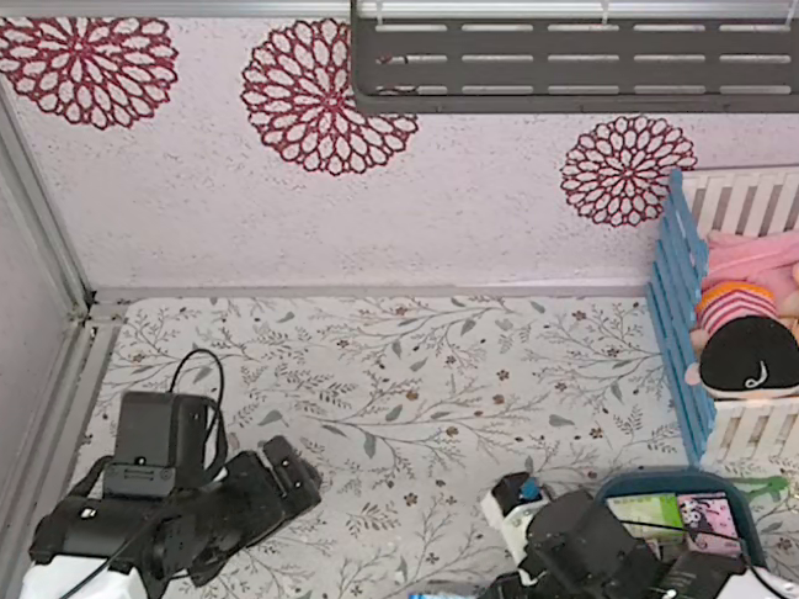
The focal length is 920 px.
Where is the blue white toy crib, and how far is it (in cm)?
(703, 200), 109.8 cm
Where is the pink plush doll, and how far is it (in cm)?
(745, 349), 103.0 cm
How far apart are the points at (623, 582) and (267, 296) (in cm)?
74.3
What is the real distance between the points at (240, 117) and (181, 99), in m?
0.069
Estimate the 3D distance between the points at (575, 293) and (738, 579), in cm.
68.3
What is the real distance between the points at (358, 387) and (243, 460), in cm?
41.3
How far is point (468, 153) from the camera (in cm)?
113.0
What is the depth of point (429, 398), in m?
1.135
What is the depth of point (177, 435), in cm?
63.9
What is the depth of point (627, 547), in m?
0.667
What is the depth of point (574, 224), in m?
1.216
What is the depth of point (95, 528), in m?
0.566
